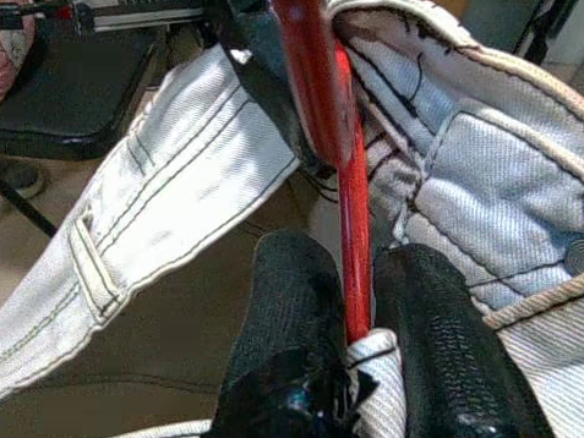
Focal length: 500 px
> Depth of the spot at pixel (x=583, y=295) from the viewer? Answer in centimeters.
7.9
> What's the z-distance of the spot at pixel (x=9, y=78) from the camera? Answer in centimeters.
85.1
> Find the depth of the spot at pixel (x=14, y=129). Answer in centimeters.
79.1
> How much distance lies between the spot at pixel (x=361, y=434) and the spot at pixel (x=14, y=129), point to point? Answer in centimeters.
86.7
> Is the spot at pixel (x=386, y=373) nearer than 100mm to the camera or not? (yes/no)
Yes.
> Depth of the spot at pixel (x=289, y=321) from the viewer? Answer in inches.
2.8
